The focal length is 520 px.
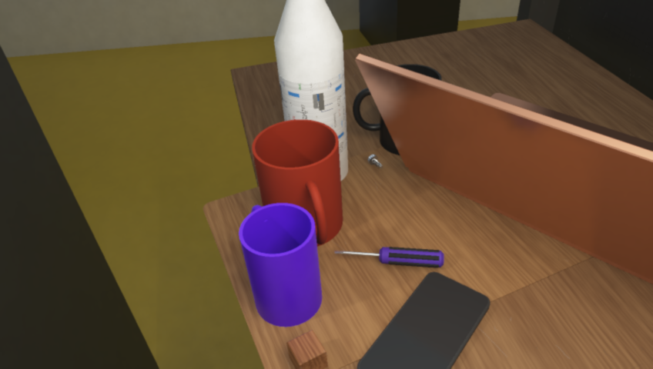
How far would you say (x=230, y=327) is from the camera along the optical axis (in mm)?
1579

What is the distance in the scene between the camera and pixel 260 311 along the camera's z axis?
1.658ft

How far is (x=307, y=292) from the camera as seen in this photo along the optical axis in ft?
1.585

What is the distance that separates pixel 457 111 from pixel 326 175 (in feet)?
0.482

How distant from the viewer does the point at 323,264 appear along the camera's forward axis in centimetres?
56.1

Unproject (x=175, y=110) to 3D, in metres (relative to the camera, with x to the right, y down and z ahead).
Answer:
(-0.764, -0.375, 2.606)

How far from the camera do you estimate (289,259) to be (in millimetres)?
444

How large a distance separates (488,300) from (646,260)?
0.488 feet

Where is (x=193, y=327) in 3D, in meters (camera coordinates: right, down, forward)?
(-0.408, 0.439, 1.587)

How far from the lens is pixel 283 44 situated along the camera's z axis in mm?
551

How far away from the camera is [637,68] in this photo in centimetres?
87.8

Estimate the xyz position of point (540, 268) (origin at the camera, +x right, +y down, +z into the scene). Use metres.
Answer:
(0.223, 0.088, 0.539)

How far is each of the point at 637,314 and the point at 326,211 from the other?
1.039ft

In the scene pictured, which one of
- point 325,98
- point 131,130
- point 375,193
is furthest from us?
point 131,130

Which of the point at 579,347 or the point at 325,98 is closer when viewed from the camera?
the point at 579,347

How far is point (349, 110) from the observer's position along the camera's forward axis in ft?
2.640

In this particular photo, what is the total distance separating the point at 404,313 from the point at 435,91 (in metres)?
0.211

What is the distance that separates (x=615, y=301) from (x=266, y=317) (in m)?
0.340

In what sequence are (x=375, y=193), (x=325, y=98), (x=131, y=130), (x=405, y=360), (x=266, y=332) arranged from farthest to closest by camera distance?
(x=131, y=130) > (x=375, y=193) > (x=325, y=98) > (x=266, y=332) > (x=405, y=360)

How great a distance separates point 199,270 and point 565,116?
1349 millimetres

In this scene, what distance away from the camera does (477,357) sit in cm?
46.5

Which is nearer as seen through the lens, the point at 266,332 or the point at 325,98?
the point at 266,332

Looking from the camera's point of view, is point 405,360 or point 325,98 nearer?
point 405,360
